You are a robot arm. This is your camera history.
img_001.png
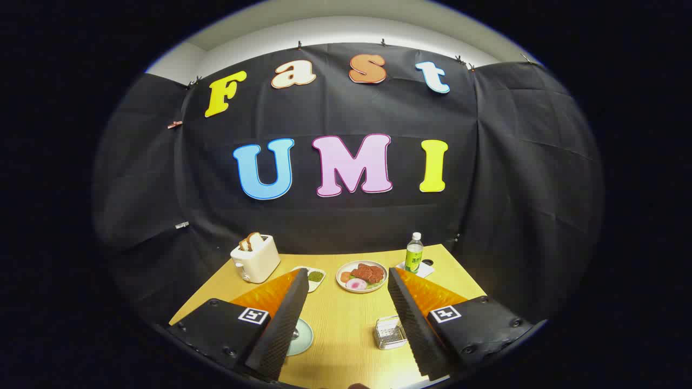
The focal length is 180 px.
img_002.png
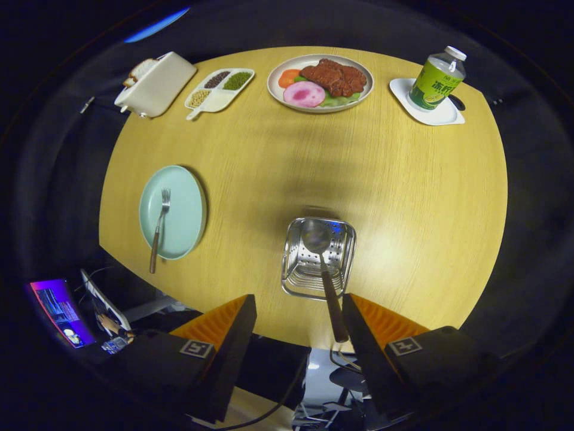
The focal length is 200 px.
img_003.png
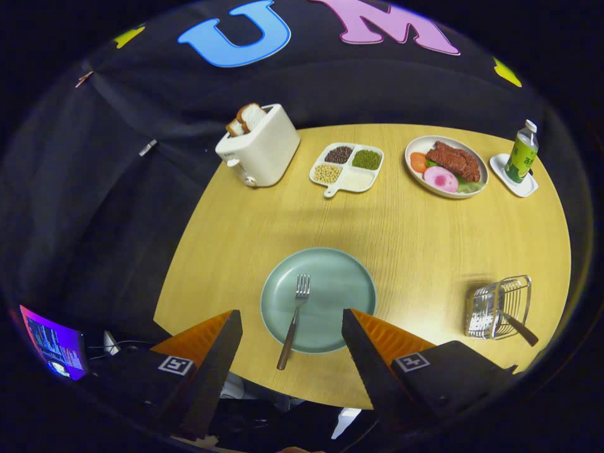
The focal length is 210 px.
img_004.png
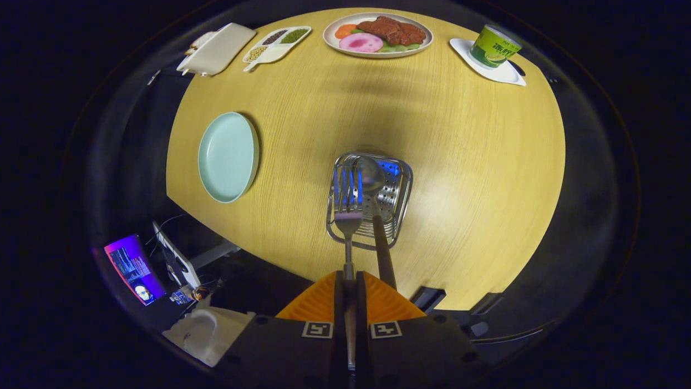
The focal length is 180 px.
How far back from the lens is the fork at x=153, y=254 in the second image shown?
Approximately 34.6 cm.
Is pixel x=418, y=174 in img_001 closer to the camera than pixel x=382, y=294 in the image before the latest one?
Nope.
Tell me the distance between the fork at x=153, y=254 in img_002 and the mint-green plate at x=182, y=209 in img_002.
Approximately 13.2 cm.
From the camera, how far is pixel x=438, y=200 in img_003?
Approximately 35.6 cm.
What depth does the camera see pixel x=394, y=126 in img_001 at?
Approximately 73.7 cm.
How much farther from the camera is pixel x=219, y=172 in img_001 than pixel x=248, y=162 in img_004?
46.0 cm.
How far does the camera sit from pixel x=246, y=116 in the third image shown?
Approximately 42.6 cm.
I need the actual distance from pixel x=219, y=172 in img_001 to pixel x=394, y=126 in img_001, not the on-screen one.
Approximately 95.4 cm.
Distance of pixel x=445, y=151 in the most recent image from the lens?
Approximately 23.1 cm.
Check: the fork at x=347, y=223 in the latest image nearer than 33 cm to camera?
Yep.
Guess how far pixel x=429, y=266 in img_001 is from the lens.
Approximately 66.7 cm.
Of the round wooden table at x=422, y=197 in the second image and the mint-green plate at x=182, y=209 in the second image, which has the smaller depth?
The round wooden table.
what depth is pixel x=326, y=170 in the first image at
Approximately 79.3 cm.
